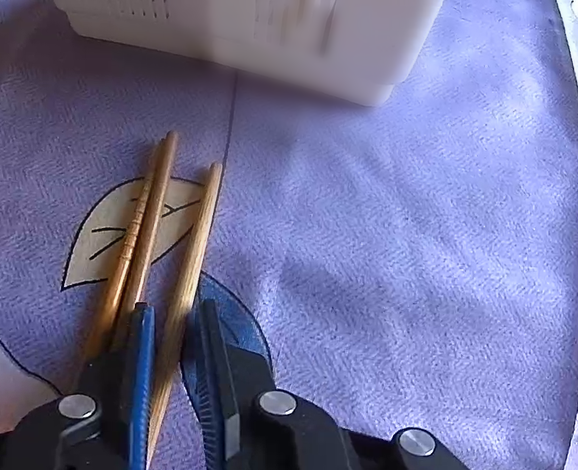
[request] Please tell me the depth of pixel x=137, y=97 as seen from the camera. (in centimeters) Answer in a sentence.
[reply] The picture puts pixel x=137, y=97 at a depth of 15.2 cm.
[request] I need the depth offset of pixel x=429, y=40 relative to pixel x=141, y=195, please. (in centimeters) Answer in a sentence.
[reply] The depth of pixel x=429, y=40 exceeds that of pixel x=141, y=195 by 4.4 cm.
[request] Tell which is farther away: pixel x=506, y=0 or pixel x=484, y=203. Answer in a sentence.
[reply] Checking pixel x=506, y=0 against pixel x=484, y=203, the farther from the camera turns out to be pixel x=506, y=0.
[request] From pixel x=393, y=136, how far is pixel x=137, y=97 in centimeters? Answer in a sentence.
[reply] The distance separating pixel x=393, y=136 and pixel x=137, y=97 is roughly 9.4 cm.
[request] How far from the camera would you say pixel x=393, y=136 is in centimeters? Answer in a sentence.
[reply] In this image, the depth of pixel x=393, y=136 is roughly 16.0 cm.
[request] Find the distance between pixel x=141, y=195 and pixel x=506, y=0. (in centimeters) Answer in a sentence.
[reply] As the crow flies, pixel x=141, y=195 to pixel x=506, y=0 is 21.7 cm.
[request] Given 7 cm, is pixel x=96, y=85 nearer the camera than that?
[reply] no
